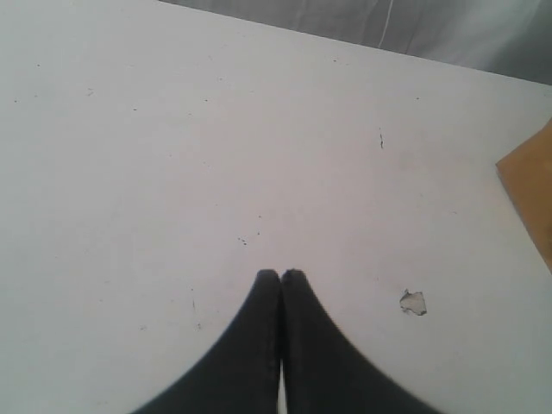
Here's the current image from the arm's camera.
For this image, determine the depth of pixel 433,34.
74.0 centimeters
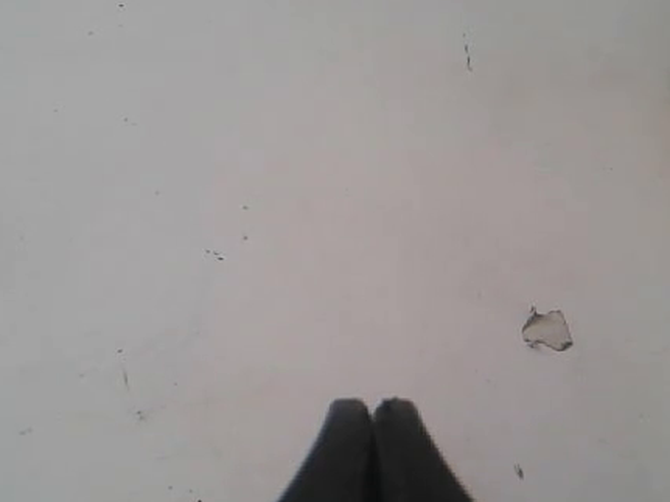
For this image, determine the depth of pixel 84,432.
25.8 centimeters
